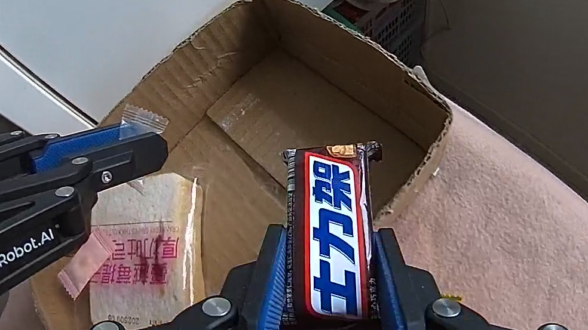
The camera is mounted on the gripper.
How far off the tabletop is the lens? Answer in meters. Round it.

The camera is at 0.22 m.

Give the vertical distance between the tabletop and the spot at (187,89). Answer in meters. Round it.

Its height is 0.03 m.

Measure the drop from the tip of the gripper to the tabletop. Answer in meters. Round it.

I'd estimate 0.09 m.

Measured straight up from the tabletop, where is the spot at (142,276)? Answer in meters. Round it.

Its height is 0.04 m.

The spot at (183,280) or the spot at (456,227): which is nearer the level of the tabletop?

It's the spot at (456,227).

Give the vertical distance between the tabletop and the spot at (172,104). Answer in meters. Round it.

It's 0.03 m up.

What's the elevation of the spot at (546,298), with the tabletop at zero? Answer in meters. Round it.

It's 0.00 m up.

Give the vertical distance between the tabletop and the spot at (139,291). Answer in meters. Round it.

Its height is 0.04 m.

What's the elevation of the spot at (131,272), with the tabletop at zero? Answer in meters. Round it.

It's 0.04 m up.

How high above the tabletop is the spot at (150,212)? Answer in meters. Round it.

Its height is 0.04 m.

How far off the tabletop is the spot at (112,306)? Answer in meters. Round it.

It's 0.04 m up.

